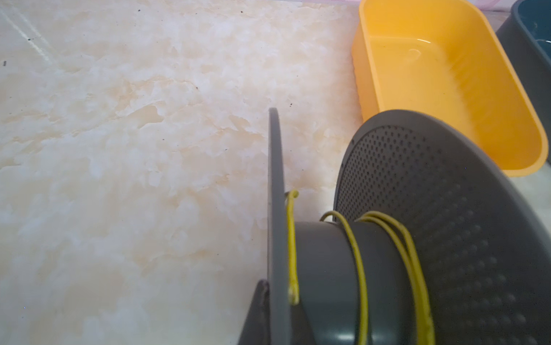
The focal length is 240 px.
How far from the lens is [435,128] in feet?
0.302

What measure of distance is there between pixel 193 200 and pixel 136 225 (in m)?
0.059

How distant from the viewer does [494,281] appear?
70mm

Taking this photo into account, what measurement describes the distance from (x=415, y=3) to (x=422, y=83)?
0.100 meters

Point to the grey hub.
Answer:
[323, 277]

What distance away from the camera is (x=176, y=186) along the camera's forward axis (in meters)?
0.263

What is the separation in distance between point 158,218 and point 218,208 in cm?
6.1

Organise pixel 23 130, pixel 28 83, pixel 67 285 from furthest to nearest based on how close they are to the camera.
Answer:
pixel 28 83 → pixel 23 130 → pixel 67 285

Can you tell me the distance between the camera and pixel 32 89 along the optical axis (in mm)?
295

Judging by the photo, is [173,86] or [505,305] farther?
[173,86]

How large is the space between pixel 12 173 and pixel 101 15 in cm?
23.8

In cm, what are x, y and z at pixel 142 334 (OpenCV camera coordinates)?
(-11.4, 13.0, 21.7)

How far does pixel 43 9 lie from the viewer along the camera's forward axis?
345mm

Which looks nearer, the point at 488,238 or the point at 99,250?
the point at 488,238

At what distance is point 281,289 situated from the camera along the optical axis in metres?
0.064

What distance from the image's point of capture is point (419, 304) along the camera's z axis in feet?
0.322

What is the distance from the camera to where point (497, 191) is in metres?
0.069

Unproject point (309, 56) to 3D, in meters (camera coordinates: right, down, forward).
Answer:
(0.049, -0.157, 0.342)
